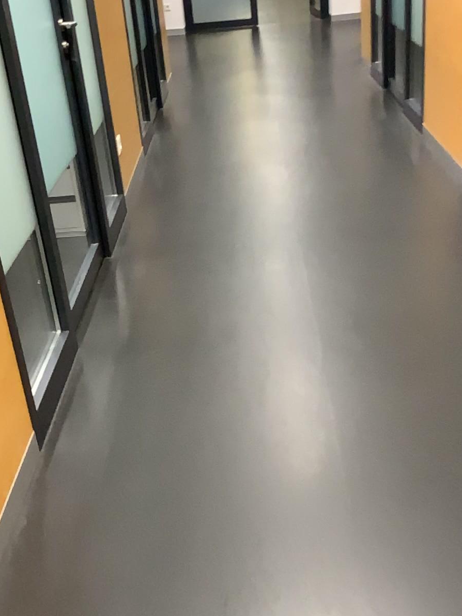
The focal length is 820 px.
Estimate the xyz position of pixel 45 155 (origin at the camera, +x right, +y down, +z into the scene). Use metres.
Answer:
(-0.75, -0.61, 3.35)

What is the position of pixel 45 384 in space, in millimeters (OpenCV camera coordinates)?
(-595, 245, 2659)

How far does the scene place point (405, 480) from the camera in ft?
7.07

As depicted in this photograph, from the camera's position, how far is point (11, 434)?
7.19 ft

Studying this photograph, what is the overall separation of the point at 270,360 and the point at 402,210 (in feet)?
5.21

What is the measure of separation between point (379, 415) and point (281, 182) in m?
2.39

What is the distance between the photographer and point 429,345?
278 cm

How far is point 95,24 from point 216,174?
1.15m

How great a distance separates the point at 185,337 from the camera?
300 centimetres

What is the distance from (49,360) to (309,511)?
1.12m

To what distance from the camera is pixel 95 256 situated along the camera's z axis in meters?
3.72

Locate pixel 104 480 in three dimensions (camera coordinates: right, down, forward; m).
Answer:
(-0.35, 0.48, 2.28)

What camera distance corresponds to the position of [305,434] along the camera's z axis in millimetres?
2385

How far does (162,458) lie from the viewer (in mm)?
2349

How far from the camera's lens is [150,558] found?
6.49ft

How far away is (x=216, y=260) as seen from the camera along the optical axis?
367cm
